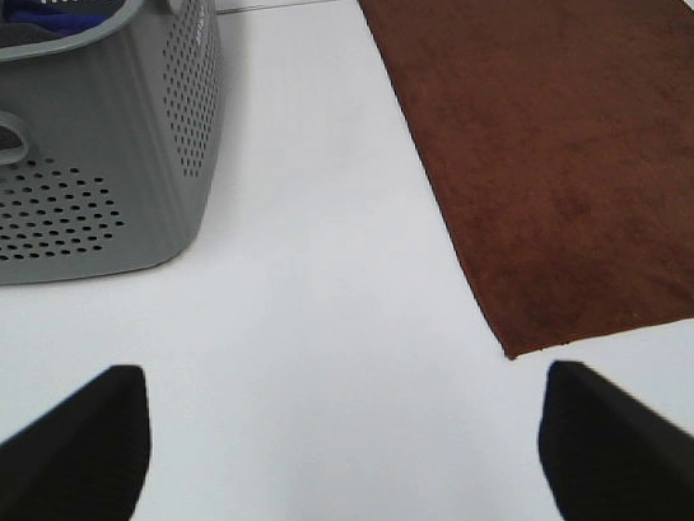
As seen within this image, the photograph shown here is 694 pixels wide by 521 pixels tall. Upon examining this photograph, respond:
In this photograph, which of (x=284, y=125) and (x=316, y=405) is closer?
(x=316, y=405)

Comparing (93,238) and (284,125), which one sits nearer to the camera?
(93,238)

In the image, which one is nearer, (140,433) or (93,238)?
(140,433)

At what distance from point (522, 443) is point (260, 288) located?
197mm

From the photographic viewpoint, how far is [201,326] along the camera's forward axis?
1.386 ft

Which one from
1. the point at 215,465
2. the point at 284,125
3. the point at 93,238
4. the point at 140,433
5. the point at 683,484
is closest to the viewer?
the point at 683,484

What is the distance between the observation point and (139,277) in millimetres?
450

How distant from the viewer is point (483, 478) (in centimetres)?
35.5

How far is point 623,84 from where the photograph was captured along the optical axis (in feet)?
1.900

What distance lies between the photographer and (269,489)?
0.354 meters

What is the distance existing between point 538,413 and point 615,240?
0.520 ft

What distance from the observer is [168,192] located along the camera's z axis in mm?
413

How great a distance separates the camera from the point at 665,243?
18.09 inches

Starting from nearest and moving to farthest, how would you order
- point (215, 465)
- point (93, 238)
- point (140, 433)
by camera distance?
point (140, 433) → point (215, 465) → point (93, 238)

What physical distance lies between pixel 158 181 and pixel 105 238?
0.056 metres

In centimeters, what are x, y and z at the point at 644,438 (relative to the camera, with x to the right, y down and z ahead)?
(4.2, 2.5, 9.0)

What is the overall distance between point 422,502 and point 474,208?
0.228 metres

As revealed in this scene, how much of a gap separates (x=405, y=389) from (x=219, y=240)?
18.1cm

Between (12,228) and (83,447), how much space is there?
0.349 m

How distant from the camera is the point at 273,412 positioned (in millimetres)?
382

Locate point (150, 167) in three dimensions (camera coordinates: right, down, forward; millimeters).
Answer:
(-121, -57, 386)

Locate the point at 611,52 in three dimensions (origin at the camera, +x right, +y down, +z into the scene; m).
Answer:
(0.257, -0.202, 0.612)

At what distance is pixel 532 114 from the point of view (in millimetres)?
557
